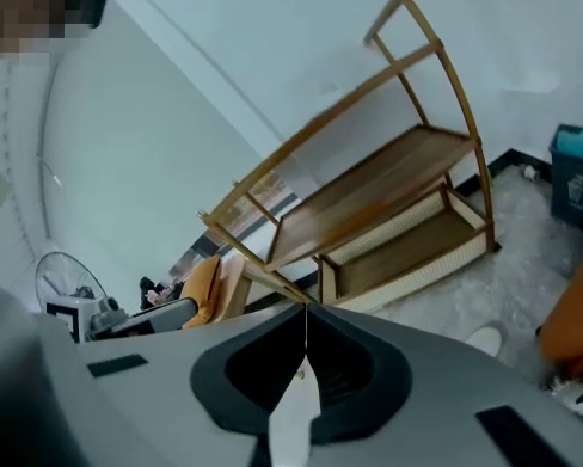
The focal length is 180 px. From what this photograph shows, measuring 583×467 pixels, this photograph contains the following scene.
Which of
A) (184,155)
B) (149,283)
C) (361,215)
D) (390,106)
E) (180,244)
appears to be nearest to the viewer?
(361,215)

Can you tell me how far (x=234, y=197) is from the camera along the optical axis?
402mm

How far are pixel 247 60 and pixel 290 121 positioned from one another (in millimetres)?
264

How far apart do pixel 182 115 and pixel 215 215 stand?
65.2 cm

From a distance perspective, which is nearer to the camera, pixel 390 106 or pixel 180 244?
pixel 390 106

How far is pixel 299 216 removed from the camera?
2.101 ft

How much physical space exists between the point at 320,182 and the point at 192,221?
0.828m

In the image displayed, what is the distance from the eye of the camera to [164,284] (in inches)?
65.63

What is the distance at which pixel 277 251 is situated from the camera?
563 mm

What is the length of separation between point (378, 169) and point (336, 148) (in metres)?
0.191

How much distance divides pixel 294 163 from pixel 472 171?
79.8cm

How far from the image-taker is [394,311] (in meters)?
0.607

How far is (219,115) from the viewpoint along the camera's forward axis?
688 mm

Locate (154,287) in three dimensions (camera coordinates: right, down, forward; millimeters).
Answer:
(-1407, 567, 1629)

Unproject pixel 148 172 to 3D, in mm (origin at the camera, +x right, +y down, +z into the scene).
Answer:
(-841, -336, 886)

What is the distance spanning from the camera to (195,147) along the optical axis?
0.784 meters

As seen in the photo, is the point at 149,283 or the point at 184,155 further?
the point at 149,283

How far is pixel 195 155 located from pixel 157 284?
4.891 ft

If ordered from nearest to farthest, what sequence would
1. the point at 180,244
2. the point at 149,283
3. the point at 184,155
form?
the point at 184,155
the point at 180,244
the point at 149,283

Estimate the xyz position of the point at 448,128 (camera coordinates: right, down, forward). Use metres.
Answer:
(0.608, -0.404, 0.485)

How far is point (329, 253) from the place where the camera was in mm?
870

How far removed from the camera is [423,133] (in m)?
0.422

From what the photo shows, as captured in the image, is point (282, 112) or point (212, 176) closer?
point (282, 112)
